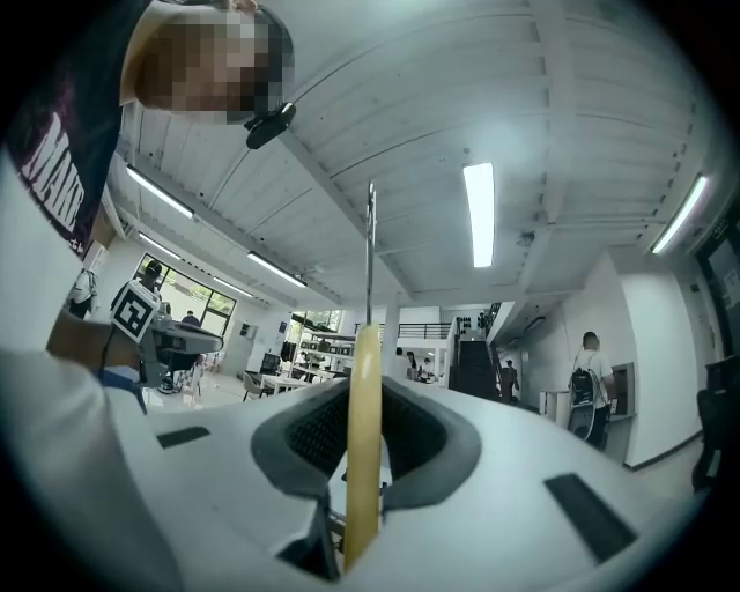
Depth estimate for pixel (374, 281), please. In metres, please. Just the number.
3.30
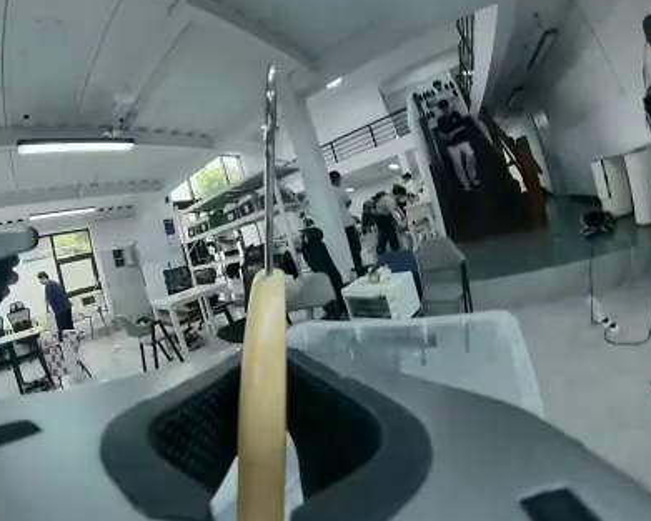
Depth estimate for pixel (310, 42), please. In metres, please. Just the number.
1.86
